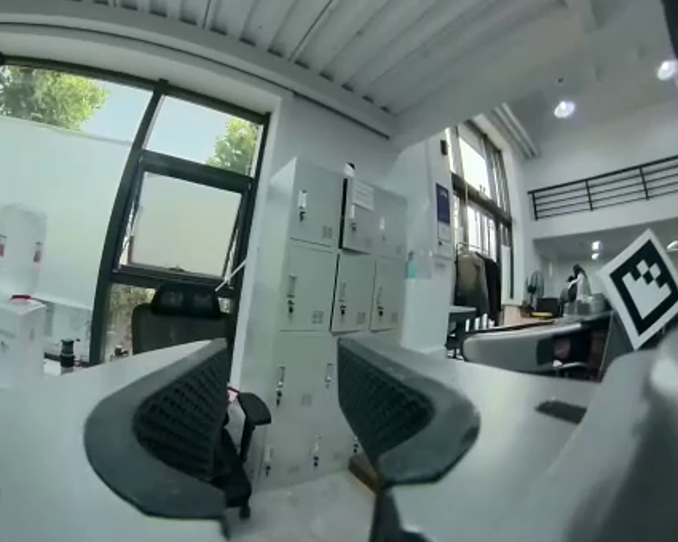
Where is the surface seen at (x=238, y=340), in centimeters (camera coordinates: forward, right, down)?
(154.1, -66.1, 49.3)

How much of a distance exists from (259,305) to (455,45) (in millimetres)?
2290

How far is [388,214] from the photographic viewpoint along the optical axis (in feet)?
5.119

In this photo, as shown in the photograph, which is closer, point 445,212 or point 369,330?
point 369,330

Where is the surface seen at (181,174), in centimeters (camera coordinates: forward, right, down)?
(137.8, -111.5, -67.5)

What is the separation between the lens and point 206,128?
1487 millimetres

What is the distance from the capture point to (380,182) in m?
2.170

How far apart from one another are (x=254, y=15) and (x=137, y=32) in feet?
2.784

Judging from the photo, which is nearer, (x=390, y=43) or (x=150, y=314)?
(x=150, y=314)

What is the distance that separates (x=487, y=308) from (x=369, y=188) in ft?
7.739

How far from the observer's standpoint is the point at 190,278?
1621 mm

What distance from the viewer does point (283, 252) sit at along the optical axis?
1.137m

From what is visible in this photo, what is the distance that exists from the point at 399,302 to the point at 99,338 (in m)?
1.965

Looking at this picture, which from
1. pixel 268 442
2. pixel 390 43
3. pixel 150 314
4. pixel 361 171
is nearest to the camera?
pixel 150 314

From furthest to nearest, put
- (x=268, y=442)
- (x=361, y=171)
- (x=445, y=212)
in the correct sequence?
(x=445, y=212) → (x=361, y=171) → (x=268, y=442)

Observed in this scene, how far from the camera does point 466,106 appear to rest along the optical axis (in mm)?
1635

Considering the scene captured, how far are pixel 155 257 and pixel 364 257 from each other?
4.916ft

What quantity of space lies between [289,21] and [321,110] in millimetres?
773

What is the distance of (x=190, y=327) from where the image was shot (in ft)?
3.442

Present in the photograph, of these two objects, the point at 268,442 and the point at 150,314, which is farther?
the point at 268,442

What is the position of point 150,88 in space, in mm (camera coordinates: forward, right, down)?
(1139, -1397, -1390)

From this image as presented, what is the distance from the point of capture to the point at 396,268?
160.4cm

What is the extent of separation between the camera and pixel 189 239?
1.585 meters
